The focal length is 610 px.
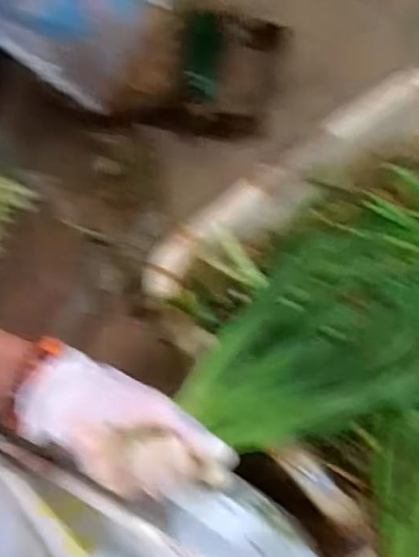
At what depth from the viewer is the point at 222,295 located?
29.01 inches

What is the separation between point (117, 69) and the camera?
3.696ft

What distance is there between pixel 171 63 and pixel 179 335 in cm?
68.2

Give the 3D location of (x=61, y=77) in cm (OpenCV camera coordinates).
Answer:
(-23.9, -32.3, 103.3)

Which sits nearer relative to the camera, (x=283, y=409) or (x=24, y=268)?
(x=283, y=409)

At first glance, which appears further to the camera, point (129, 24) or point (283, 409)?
point (129, 24)

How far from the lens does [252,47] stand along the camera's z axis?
1.280 metres

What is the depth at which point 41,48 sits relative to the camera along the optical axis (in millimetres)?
1009

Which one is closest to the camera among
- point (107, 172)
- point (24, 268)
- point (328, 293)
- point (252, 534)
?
point (252, 534)

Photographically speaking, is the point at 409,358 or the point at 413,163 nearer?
the point at 409,358

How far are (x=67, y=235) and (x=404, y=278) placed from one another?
0.601 meters

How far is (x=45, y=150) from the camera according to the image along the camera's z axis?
118.8 centimetres

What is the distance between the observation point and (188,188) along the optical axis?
1213 mm

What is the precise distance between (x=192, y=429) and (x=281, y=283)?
12.73 inches

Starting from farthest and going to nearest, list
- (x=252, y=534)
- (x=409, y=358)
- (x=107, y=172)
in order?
(x=107, y=172) > (x=409, y=358) > (x=252, y=534)

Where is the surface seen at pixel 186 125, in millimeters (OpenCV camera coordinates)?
(-43, -287, 1193)

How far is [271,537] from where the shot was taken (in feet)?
1.650

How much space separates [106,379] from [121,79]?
0.836m

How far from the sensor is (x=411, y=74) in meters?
0.780

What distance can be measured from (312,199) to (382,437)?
1.015 feet

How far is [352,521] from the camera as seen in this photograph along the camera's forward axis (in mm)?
522

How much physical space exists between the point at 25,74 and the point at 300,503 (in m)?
0.922

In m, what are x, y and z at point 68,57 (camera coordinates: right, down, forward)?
(-0.222, -0.348, 1.014)
